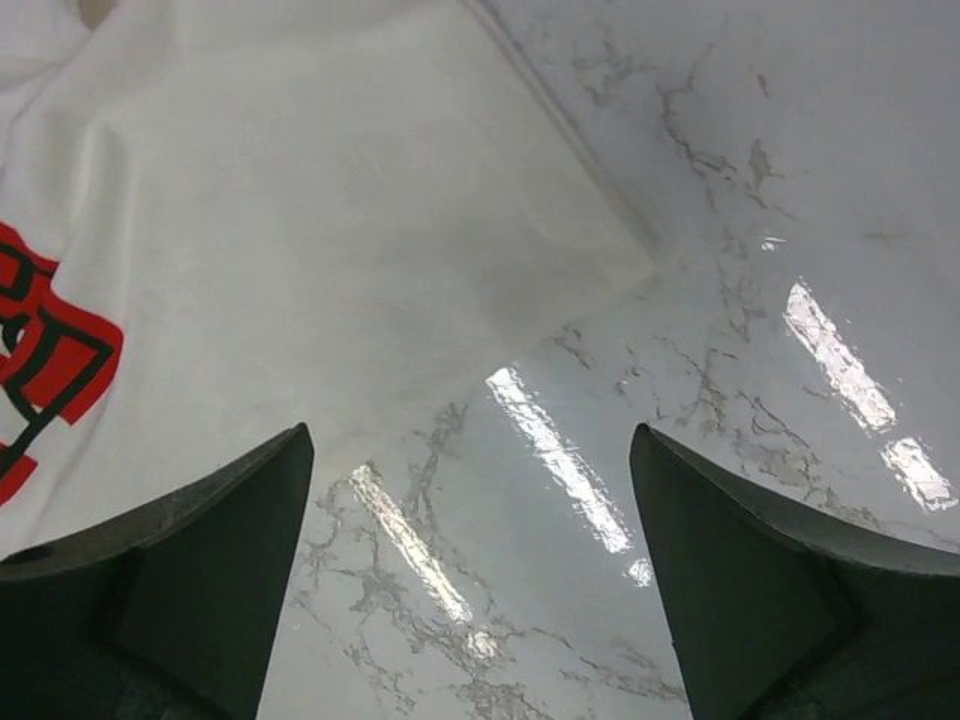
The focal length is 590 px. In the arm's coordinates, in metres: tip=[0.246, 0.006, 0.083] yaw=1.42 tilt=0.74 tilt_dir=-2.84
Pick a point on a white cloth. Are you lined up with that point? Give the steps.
White cloth: pixel (315, 210)
Going straight down, the gripper lands at: (542, 380)
Offset right in the image ≈ -0.092 m
Offset up in the image ≈ 0.061 m
Image right, in the arm's axes = (cos(yaw), sin(yaw)) = (cos(1.42), sin(1.42)) = (0.150, 0.989)
Image up, in the arm's axes = (-sin(yaw), cos(yaw)) = (-0.989, 0.150)
Move = offset right × image right + offset up × image up = -0.092 × (0.150, 0.989) + 0.061 × (-0.989, 0.150) = (-0.074, -0.082) m
New position = tip + move = (0.246, 0.006) + (-0.074, -0.082) = (0.172, -0.076) m
Length of the move = √((-0.074)² + (-0.082)²) = 0.110 m
Lined up (within 0.02 m)? 0.110 ≥ 0.02, so no
